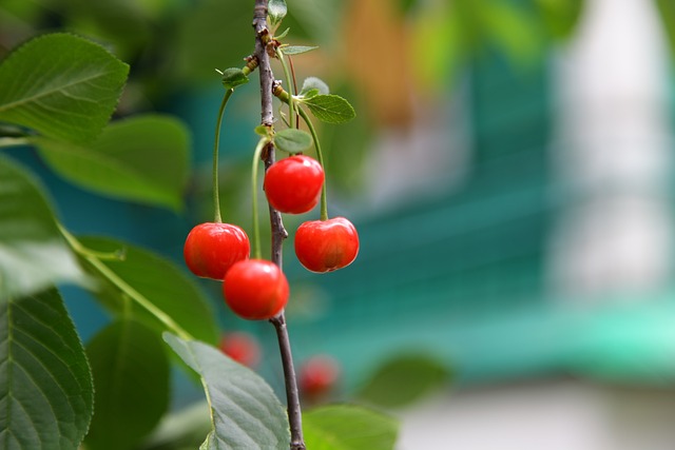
From the image, the width of the red cherry at (255, 289) is estimated at 1.8 centimeters.
The distance between the lens and the red cherry at (255, 289) is 38.1 centimeters.
